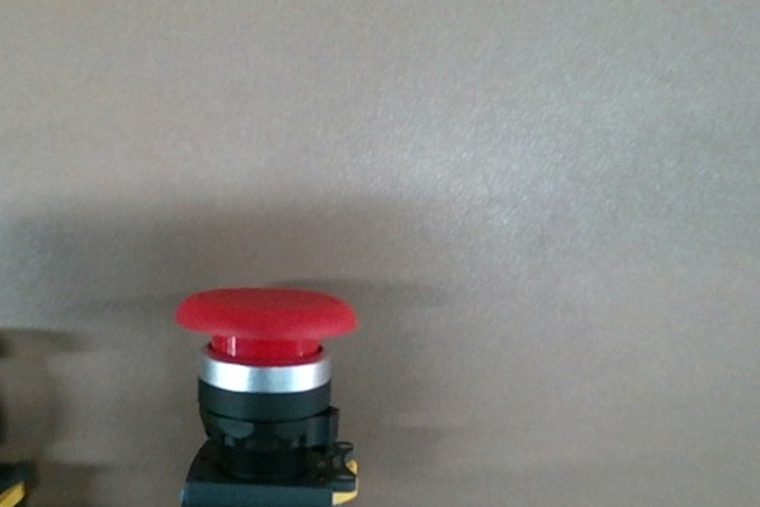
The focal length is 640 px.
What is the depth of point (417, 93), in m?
0.151
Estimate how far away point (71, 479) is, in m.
0.178
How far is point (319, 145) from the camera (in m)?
0.155
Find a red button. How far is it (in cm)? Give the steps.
Location: (267, 328)
Edges: (185, 326), (354, 326)
Apparent size = 354 − 185 = 169 px
Actual size ≈ 3.8 cm
Depth = focal length × actual size / apparent size = 640 × 3.8 / 169 = 14.4 cm
